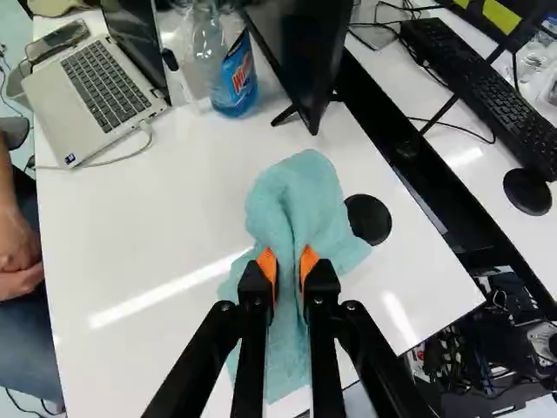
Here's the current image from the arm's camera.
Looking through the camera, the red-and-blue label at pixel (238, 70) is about 340 millimeters away.
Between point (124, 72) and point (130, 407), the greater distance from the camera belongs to point (124, 72).
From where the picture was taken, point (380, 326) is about 292 millimeters away.
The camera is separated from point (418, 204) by 353 millimeters.
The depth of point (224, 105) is 381 millimeters.
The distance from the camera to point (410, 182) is 398 millimeters.
